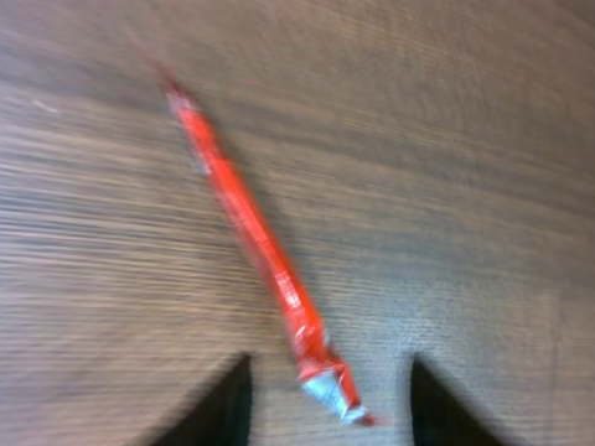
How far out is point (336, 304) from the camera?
0.172 m

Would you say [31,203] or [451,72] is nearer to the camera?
[31,203]

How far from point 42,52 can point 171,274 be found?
88mm

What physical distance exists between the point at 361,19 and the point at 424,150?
6.9 cm

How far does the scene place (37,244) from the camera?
0.140 m

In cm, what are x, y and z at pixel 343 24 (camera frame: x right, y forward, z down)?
(2.2, 18.3, -9.1)

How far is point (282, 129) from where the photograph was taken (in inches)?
6.68

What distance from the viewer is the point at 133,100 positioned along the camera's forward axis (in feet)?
0.500

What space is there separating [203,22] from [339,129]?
0.069 metres

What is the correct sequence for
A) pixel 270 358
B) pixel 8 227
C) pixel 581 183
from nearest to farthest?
pixel 8 227
pixel 270 358
pixel 581 183

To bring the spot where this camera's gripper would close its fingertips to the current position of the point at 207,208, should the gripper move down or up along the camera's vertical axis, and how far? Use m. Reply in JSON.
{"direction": "up", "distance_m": 0.040}

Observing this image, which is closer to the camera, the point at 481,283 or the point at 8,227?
the point at 8,227

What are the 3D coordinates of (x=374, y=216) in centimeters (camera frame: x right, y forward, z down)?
(3.5, 18.0, -0.3)

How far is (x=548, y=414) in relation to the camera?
0.204m

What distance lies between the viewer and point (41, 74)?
0.144m

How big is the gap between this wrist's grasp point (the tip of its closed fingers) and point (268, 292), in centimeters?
7.1

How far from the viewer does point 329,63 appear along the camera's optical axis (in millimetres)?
179

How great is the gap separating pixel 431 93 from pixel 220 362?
157 mm

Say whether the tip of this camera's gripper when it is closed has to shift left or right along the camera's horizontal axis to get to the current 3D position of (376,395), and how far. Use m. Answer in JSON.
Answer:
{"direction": "right", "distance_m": 0.027}

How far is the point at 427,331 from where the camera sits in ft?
0.605

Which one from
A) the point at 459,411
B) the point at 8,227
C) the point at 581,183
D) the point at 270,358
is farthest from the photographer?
the point at 581,183

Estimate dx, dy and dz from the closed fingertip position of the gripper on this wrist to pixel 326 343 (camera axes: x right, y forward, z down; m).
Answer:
(0.005, 0.074, 0.016)

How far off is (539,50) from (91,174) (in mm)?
242

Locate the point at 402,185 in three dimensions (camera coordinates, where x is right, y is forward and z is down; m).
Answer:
(0.050, 0.186, -0.018)

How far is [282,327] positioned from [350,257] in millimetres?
42

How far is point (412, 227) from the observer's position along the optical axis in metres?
0.186
